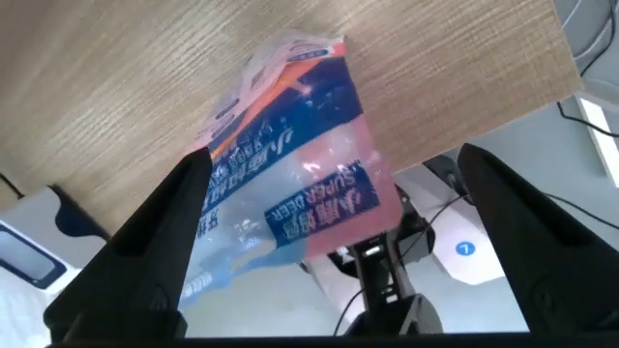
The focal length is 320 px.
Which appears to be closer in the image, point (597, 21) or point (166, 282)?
point (166, 282)

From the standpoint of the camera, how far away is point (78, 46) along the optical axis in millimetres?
291

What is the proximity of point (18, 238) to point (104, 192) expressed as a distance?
92 mm

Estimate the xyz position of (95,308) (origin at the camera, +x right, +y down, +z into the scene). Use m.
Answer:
(-0.044, 0.028, 0.064)

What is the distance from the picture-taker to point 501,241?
3.73 inches

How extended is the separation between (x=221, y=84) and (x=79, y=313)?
0.771ft

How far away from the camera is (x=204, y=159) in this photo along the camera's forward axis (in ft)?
0.362

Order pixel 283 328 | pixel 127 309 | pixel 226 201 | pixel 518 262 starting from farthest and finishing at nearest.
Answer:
pixel 283 328 > pixel 226 201 > pixel 518 262 > pixel 127 309

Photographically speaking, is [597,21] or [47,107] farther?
[597,21]

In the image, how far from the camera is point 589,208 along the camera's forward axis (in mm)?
937

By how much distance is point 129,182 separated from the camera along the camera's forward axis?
0.350m

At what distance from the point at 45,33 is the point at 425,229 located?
852mm

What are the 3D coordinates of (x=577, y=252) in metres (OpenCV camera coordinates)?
(0.060, 0.018, 0.070)

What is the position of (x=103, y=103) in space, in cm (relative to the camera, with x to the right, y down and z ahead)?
(-20.5, -6.9, 31.2)

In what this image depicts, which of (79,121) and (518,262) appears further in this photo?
(79,121)

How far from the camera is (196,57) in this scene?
0.266 meters

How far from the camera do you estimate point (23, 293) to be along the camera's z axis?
43.3 centimetres

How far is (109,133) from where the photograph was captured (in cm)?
32.7

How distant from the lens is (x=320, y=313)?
4.620ft

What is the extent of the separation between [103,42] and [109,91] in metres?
0.045

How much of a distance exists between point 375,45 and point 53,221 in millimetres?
396

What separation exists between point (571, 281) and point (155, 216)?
0.330 feet

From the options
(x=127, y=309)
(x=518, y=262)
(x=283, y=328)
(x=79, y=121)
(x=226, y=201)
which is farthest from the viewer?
(x=283, y=328)
